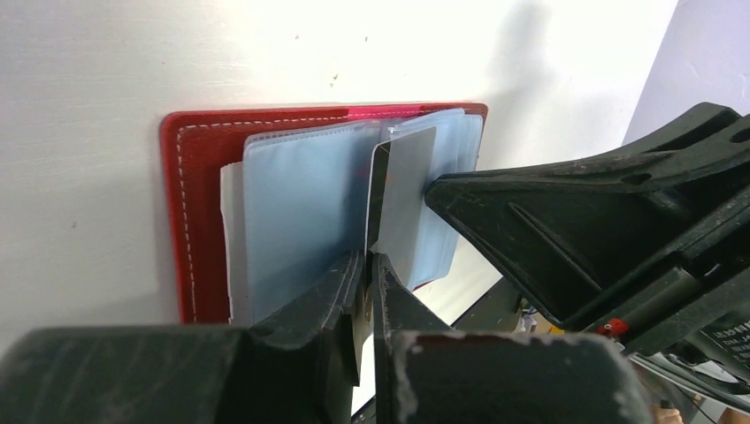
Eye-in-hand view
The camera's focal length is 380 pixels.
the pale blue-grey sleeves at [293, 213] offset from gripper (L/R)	left by 2.3 cm
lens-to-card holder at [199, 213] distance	10.1 cm
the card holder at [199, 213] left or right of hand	left
